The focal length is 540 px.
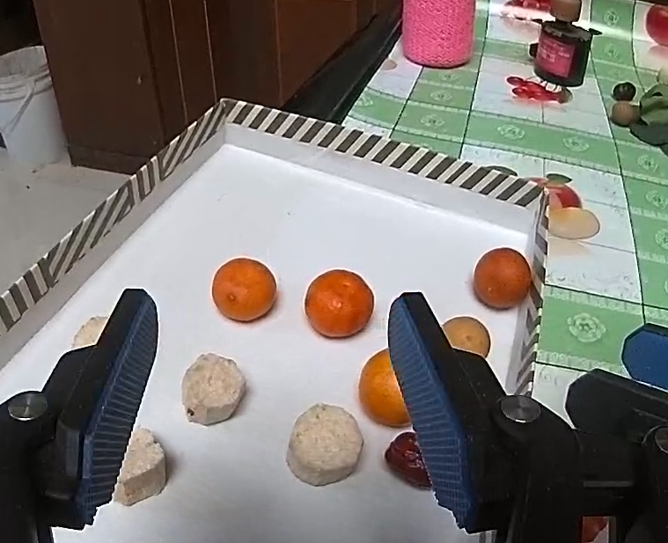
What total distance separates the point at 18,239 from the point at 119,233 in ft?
4.62

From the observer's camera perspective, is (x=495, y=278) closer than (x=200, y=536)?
No

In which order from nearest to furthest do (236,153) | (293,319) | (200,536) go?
(200,536)
(293,319)
(236,153)

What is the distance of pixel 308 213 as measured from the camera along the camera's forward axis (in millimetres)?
333

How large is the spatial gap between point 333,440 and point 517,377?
90 mm

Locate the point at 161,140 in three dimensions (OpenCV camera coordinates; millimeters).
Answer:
(-526, -394, 1562)

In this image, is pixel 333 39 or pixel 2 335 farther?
pixel 333 39

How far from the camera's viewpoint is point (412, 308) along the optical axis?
0.379 ft

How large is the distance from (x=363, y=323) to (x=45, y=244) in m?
1.45

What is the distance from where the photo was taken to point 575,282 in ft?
1.02

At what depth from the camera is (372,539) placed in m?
0.20

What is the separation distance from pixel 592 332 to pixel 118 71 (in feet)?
4.96

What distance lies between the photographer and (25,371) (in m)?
0.23

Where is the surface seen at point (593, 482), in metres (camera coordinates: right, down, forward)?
(0.042, 0.035, 0.075)

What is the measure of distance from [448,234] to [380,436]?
5.78 inches

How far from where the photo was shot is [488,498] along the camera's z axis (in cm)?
7.2

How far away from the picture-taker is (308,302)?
260 mm

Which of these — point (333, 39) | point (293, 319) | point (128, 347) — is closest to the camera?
point (128, 347)

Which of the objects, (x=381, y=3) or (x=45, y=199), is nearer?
(x=381, y=3)

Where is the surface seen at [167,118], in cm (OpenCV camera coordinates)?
(-50.0, -45.5, 153.1)

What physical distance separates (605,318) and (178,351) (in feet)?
0.77

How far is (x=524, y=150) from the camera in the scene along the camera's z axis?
0.42 meters

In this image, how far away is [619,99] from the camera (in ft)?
1.59
